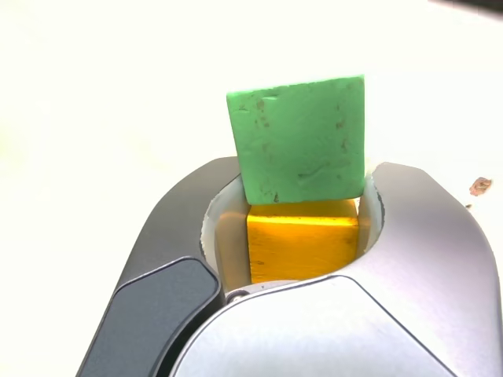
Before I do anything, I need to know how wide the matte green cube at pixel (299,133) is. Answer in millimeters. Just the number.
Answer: 36
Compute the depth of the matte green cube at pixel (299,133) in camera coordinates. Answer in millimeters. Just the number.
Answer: 87
